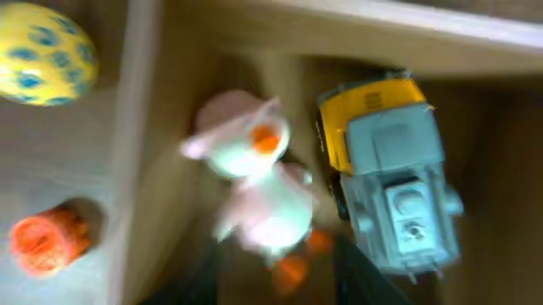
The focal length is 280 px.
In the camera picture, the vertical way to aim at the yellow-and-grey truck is up.
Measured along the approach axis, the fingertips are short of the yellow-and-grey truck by 0.040 m.
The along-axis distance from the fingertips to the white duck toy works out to 0.065 m.
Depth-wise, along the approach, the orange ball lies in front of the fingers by 0.096 m.
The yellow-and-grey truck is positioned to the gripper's right.
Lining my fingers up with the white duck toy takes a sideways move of 0.008 m to the left.
